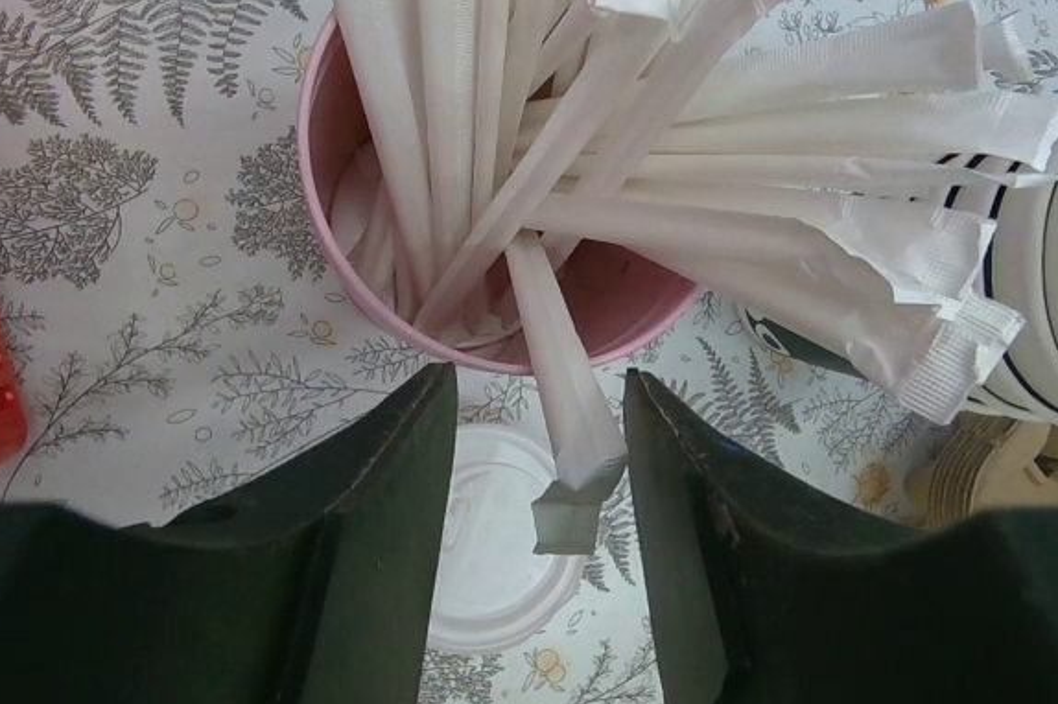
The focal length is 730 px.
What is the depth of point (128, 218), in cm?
28.6
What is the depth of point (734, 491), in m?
0.083
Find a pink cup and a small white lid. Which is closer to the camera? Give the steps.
Pink cup: at (623, 299), depth ≈ 20.2 cm
Small white lid: at (496, 590), depth ≈ 30.5 cm
Compare the depths: 20.2 < 30.5
Closer: pink cup
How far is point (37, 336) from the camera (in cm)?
27.7
